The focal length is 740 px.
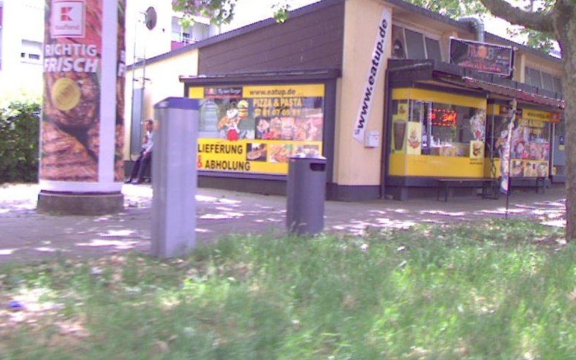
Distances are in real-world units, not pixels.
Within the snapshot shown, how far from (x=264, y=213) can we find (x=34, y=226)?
379cm

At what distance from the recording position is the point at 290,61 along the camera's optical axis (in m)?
16.6

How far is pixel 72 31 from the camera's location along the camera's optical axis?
11760mm

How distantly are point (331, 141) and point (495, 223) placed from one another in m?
4.83

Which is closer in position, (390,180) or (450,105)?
(390,180)

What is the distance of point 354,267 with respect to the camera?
679 cm

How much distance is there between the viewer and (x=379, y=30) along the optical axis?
1616 cm

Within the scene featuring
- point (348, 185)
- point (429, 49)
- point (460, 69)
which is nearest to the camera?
point (348, 185)

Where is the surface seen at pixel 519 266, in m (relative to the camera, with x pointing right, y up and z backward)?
(2.21, -0.79, -7.22)

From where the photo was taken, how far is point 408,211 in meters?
13.3

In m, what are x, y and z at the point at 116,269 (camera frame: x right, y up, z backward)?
(-1.52, -0.75, -6.53)

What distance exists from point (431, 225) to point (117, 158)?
5192 mm

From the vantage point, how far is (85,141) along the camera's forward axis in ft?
38.9

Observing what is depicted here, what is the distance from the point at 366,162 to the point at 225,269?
939cm

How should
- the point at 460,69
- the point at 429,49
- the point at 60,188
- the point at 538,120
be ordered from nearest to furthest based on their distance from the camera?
the point at 60,188 < the point at 460,69 < the point at 429,49 < the point at 538,120

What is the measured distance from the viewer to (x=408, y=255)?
7537 mm

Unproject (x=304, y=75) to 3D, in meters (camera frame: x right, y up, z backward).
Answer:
(0.36, 2.16, -15.91)

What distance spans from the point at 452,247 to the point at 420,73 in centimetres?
876

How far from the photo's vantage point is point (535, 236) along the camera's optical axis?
9.91 m

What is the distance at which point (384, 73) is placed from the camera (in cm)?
1634

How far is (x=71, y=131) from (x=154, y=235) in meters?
4.56

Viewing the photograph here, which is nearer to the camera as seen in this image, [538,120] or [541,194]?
[541,194]

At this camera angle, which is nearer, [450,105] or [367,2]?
[367,2]
